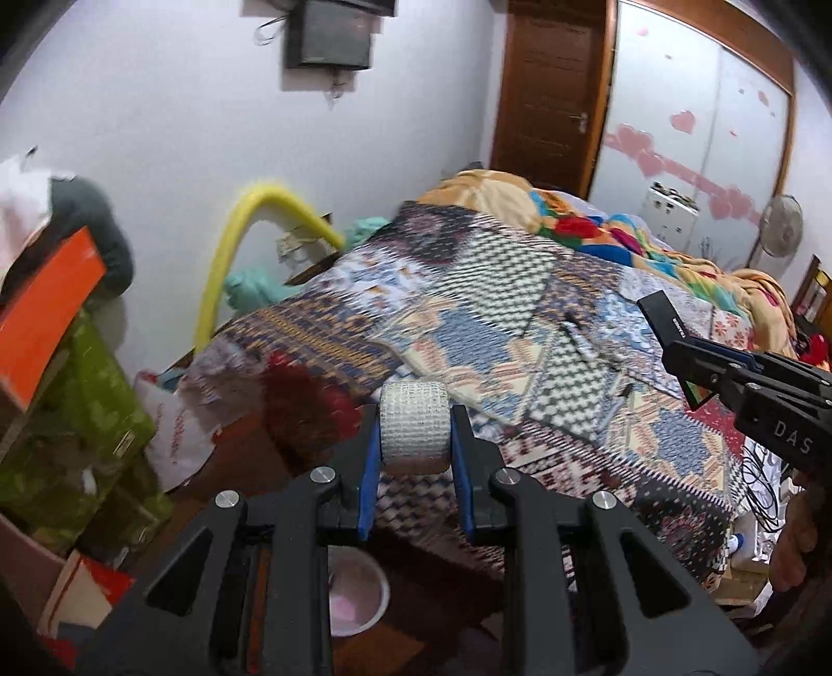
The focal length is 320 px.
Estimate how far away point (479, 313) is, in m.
0.548
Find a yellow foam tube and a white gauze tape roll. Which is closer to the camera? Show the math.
Yellow foam tube: at (258, 195), depth ≈ 92.6 cm
White gauze tape roll: at (414, 414), depth ≈ 11.0 cm
Compare the depths: 11.0 < 92.6
Answer: white gauze tape roll
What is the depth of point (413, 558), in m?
0.618
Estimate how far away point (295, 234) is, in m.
1.205
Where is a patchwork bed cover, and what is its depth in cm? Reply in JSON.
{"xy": [455, 297], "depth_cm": 54.5}
